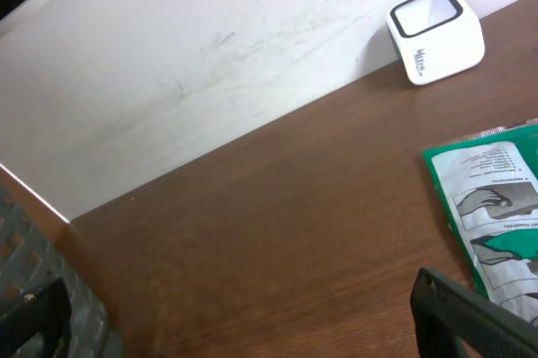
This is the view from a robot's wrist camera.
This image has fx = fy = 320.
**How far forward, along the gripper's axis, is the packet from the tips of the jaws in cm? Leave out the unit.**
17.0

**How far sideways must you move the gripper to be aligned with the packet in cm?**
21.2 to the right

